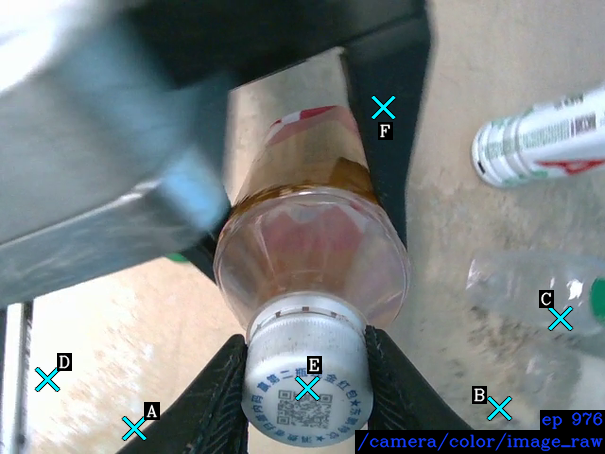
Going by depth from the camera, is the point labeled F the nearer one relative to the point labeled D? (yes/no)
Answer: yes
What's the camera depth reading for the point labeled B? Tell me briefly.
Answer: Close to 36.7 cm.
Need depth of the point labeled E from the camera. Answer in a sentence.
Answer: The camera is 7.7 cm from the point labeled E.
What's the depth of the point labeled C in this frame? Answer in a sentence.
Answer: The point labeled C sits about 26.9 cm away.
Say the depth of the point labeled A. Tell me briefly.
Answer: Estimated at 27.0 cm.
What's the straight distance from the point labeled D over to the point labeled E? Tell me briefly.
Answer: Roughly 26.4 cm.
